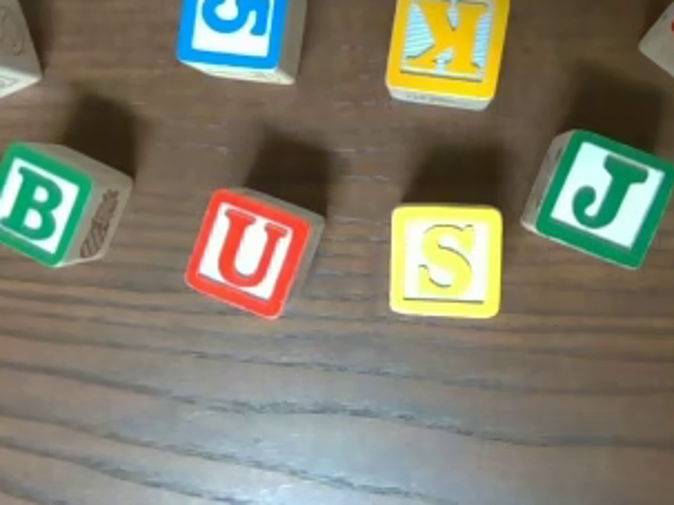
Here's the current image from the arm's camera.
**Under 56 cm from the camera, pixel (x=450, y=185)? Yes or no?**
yes

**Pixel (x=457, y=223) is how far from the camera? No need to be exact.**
about 20 cm

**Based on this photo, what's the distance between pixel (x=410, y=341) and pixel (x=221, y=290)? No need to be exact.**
about 6 cm

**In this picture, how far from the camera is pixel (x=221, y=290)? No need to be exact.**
about 21 cm

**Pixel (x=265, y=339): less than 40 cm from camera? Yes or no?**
yes

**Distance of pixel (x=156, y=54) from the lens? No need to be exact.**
about 24 cm

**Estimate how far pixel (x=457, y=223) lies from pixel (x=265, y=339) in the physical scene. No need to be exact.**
about 8 cm

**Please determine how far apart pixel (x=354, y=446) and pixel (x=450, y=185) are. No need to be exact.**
about 9 cm

